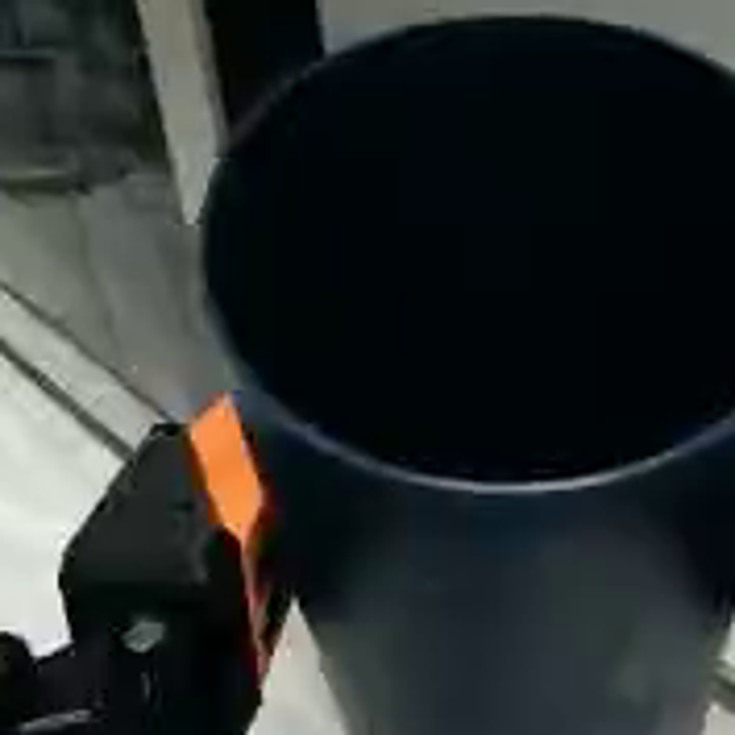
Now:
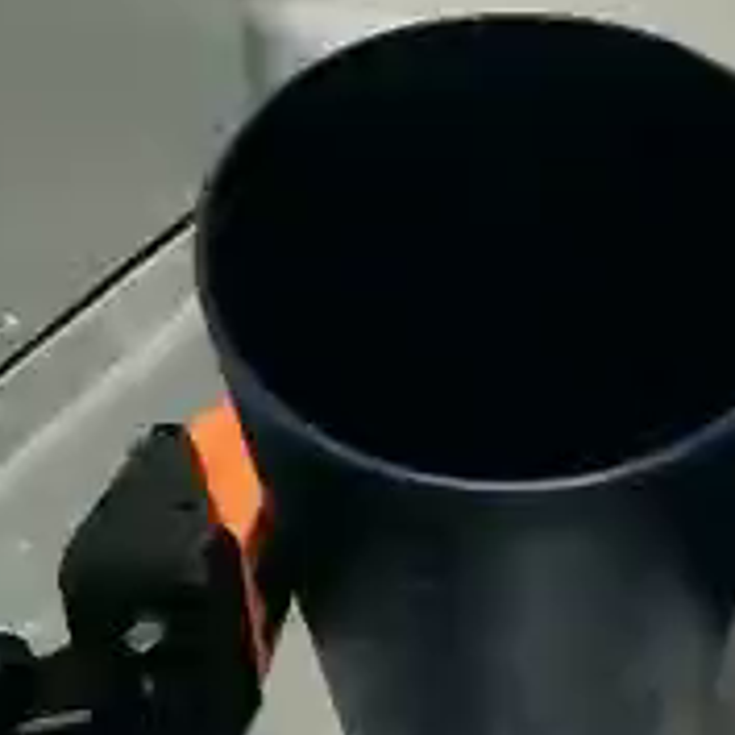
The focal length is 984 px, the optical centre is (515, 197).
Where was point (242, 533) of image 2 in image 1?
on the gripper
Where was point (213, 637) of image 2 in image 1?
on the gripper
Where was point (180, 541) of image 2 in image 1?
on the gripper
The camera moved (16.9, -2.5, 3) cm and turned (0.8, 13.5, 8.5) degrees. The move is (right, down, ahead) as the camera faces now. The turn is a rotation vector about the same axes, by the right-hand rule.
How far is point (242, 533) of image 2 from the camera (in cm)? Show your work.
Same point in image 1: it moves with the camera, so can't triangulate
Depth by eye ≈ 13.7 cm
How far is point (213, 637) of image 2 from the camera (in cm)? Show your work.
Same point in image 1: it moves with the camera, so can't triangulate
Depth by eye ≈ 12.3 cm
